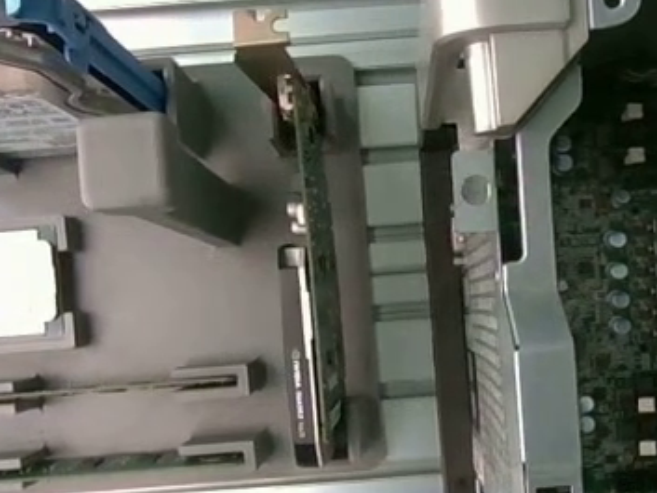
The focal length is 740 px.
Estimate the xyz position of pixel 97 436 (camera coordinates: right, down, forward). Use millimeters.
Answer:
(-114, 95, 369)

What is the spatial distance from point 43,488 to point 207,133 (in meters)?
0.190

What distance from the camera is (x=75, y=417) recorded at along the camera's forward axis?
14.63 inches

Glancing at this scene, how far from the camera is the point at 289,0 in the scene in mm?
388

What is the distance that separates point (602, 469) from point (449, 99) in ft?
0.633

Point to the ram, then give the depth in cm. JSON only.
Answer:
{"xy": [101, 391], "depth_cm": 37.0}

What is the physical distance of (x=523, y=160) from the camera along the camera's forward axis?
217 mm

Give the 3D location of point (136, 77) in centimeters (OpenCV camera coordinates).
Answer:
(-7.6, -6.8, 31.3)

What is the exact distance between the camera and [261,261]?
1.209ft

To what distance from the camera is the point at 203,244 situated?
0.372 meters

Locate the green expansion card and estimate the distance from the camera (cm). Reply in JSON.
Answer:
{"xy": [304, 298], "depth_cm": 29.2}

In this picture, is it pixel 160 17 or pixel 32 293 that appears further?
pixel 160 17

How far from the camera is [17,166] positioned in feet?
1.260

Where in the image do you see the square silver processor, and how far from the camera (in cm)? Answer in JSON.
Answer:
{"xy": [13, 279], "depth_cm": 36.7}

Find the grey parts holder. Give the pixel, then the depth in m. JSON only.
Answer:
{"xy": [134, 170], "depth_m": 0.236}

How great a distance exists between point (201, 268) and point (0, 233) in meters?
0.095

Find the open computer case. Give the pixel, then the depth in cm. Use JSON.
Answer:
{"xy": [510, 142], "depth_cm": 21.9}

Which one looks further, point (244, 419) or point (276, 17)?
point (244, 419)

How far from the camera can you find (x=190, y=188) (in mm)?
277

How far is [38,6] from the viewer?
9.00 inches

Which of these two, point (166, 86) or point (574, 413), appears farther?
point (166, 86)

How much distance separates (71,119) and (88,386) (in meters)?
0.134
